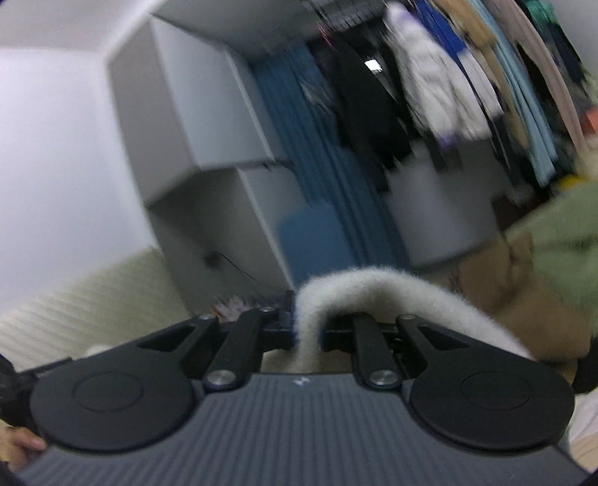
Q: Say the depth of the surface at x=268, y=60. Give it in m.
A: 2.28 m
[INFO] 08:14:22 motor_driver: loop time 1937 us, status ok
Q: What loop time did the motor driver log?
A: The motor driver logged a loop time of 1937 us.
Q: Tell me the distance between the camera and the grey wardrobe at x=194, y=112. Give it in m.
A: 1.40 m
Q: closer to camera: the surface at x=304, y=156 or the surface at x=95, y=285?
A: the surface at x=95, y=285
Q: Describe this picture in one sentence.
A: A dark gripper close to the camera has a fuzzy white item at its jaws, in a tilted view of a room with grey cabinets, a blue curtain and hanging clothes.
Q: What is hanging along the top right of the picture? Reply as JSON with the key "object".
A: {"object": "clothes"}
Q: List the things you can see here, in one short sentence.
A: There is a dark gripper, a fuzzy white item, grey cabinets, a blue curtain, hanging clothes, and some brown and green fabric-like items.
